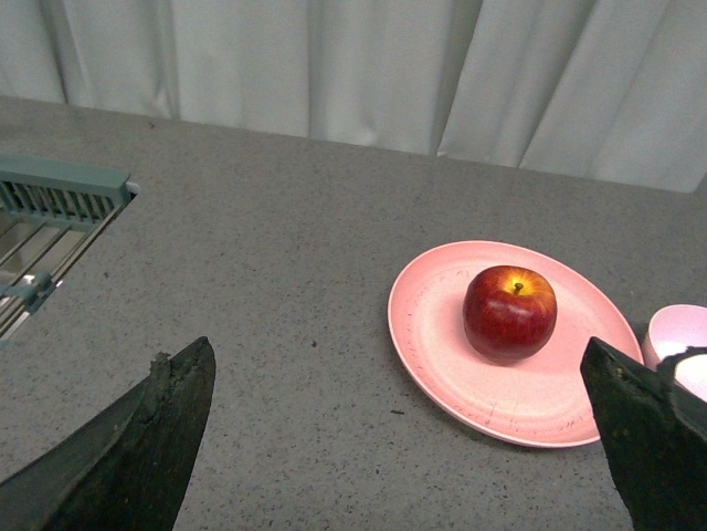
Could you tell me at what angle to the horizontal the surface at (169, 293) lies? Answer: about 0 deg
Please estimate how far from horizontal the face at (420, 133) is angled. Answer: about 88 deg
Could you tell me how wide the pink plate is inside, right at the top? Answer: about 22 centimetres
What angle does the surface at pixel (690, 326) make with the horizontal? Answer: about 69 deg
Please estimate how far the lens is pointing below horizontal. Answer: about 42 deg
